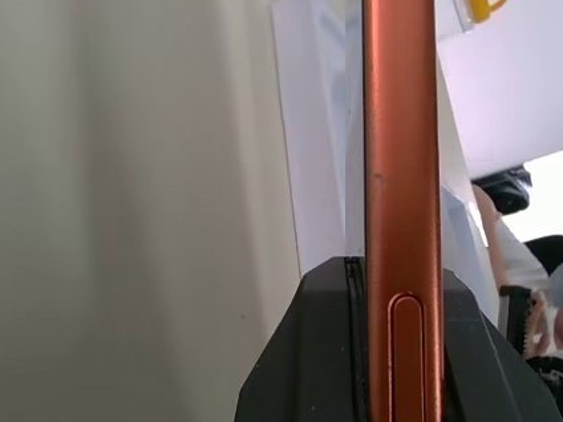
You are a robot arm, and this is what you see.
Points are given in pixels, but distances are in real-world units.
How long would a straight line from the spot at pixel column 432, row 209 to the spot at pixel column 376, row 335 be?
~0.016 m
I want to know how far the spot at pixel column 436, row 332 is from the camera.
~0.059 m
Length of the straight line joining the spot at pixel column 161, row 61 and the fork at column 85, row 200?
fork not visible
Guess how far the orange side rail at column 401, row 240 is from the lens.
~0.061 m
